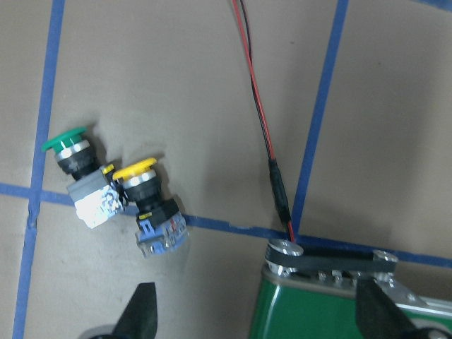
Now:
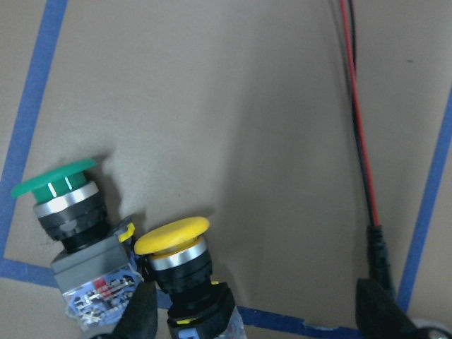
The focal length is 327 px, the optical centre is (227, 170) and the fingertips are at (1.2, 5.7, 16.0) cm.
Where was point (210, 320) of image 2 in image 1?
[157, 215]
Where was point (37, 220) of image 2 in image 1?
[57, 164]
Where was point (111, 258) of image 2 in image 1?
[99, 182]
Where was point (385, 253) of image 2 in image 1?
[279, 177]
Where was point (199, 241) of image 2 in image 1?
[150, 170]
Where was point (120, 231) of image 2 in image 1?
[103, 167]
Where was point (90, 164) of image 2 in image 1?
[82, 129]
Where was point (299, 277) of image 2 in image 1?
[224, 195]
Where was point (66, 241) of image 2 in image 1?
[73, 174]
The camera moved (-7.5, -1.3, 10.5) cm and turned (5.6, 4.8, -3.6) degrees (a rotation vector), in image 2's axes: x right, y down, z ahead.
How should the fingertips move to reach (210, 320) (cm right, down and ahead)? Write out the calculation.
Match in image 1: (157, 215)
Lens distortion: small
With the camera's turn undone = (157, 215) rotated by (-5.6, -4.8, 3.6) degrees = (122, 244)
Shift in x = 122 − 210 = -88 px
Pixels from centre = 122 − 227 = -105 px
Depth = (focal length × move right − pixels from centre × move ahead) ÷ shift = (327 × (-7.5) − (-105) × 10.5) ÷ (-88) = (-2452.5 − (-1102.5)) ÷ (-88) = -1350 ÷ (-88) = 15.3 cm
Right of the camera = (x − centre x) × depth ÷ focal length = (210 − 227) × 15.3 ÷ 327 = -0.8 cm
Down from the camera = (y − centre y) × depth ÷ focal length = (320 − 170) × 15.3 ÷ 327 = 7.0 cm
Offset = (right, down, depth) − fingertips = (-0.8, 7.0, 15.3) − (1.2, 5.7, 16.0) = (-2.0, 1.3, -0.7) cm
Between the fingers? maybe
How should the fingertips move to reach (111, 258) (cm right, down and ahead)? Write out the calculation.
Match in image 1: (99, 182)
Lens distortion: small
With the camera's turn undone = (99, 182) rotated by (-5.6, -4.8, 3.6) degrees = (64, 206)
Shift in y = 206 − 258 = -52 px
Pixels from centre = 206 − 170 = 36 px
Depth = (focal length × move down − pixels from centre × move ahead) ÷ shift = (327 × (-1.3) − 36 × 10.5) ÷ (-52) = (-425.1 − 378) ÷ (-52) = -803.1 ÷ (-52) = 15.4 cm
Right of the camera = (x − centre x) × depth ÷ focal length = (111 − 227) × 15.4 ÷ 327 = -5.5 cm
Down from the camera = (y − centre y) × depth ÷ focal length = (258 − 170) × 15.4 ÷ 327 = 4.1 cm
Offset = (right, down, depth) − fingertips = (-5.5, 4.1, 15.4) − (1.2, 5.7, 16.0) = (-6.7, -1.6, -0.6) cm
Between the fingers? no
